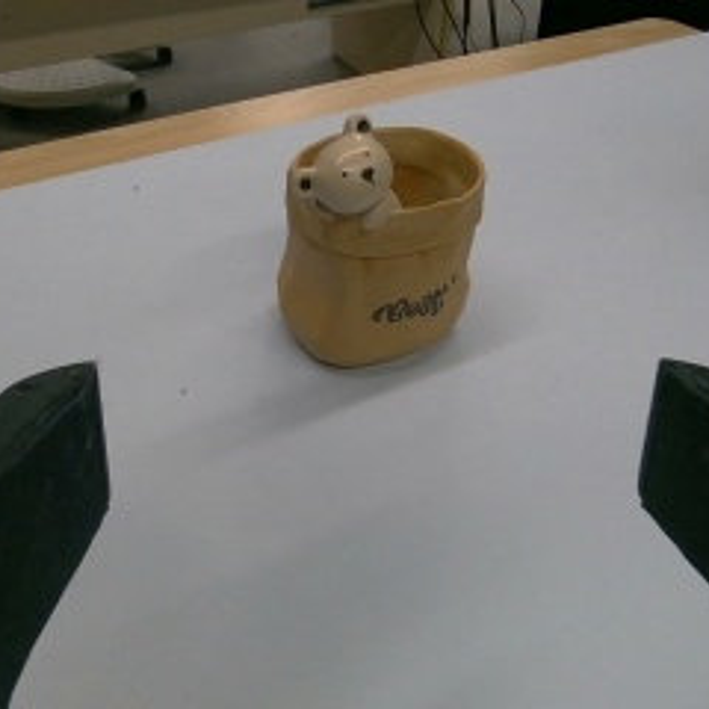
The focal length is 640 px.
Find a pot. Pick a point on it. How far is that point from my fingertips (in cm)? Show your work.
Where the fingertips would meet: at (366, 390), depth ≈ 11.2 cm
Pot: at (382, 267), depth ≈ 24.2 cm
Forward = object depth − fingertip depth = 24.2 − 11.2 = 13.0 cm
Right of the fingertips ≈ 1.9 cm
Down from the fingertips ≈ -3.9 cm
Total distance = √(forward² + right² + down²) = √(13.0² + 1.9² + (-3.9)²) = 13.7 cm
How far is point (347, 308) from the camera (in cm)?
25.4
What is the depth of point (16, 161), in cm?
45.7
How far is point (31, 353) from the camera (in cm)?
29.1
